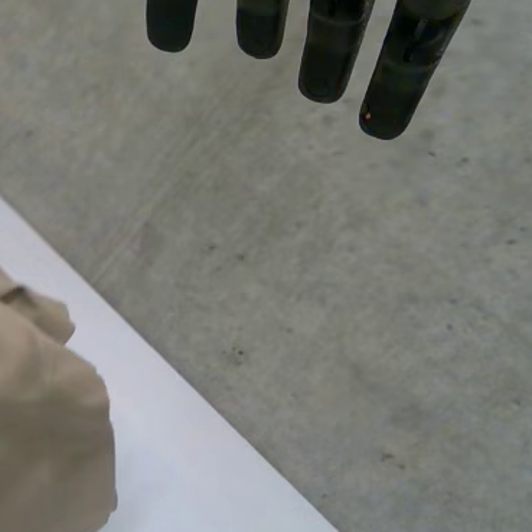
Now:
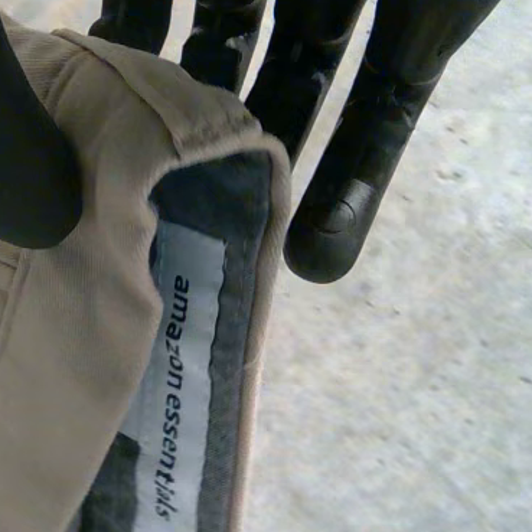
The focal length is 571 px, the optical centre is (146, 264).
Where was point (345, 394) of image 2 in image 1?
[407, 258]
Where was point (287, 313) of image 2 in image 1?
[338, 174]
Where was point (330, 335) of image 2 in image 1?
[389, 193]
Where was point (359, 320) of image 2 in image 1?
[421, 174]
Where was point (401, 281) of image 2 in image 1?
[470, 123]
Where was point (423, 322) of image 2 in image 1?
[497, 168]
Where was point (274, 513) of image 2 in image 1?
[333, 390]
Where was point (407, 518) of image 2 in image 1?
[481, 385]
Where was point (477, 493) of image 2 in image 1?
out of view
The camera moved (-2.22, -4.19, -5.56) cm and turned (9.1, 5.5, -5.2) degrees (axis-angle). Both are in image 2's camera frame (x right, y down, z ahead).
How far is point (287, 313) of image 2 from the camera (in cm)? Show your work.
In image 1: (338, 174)
Lens distortion: small
With the camera's turn undone = (338, 174) rotated by (-9.1, -5.5, 5.2) degrees = (280, 281)
Parallax in y = 281 - 313 = -32 px
Pixels from centre = 281 - 264 = 17 px
Depth = (focal length · move down - pixels from centre · move ahead) / parallax = (571 · (-4.19) - 17 · (-5.56)) / (-32) = (-2392.49 - (-94.52)) / (-32) = -2297.97 / (-32) = 71.8 cm
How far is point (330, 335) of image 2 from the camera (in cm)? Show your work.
In image 1: (389, 193)
Lens distortion: small
With the camera's turn undone = (389, 193) rotated by (-9.1, -5.5, 5.2) degrees = (327, 304)
Parallax in y = 304 - 335 = -31 px
Pixels from centre = 304 - 264 = 40 px
Depth = (focal length · move down - pixels from centre · move ahead) / parallax = (571 · (-4.19) - 40 · (-5.56)) / (-31) = (-2392.49 - (-222.4)) / (-31) = -2170.09 / (-31) = 70.0 cm
